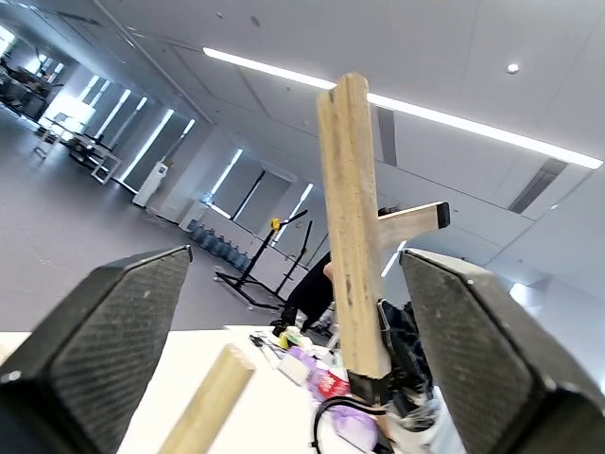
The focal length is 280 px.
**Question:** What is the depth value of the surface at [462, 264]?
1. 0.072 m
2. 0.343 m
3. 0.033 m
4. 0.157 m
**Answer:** 1.

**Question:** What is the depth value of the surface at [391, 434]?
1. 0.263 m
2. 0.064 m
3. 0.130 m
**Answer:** 1.

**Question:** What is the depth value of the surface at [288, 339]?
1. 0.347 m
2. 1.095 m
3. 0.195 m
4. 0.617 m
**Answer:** 2.

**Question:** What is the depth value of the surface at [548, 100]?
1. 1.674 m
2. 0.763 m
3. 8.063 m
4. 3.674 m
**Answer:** 1.

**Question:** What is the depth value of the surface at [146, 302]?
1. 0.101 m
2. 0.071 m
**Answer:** 2.

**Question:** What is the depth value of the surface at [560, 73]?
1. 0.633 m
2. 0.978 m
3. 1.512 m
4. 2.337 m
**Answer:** 3.

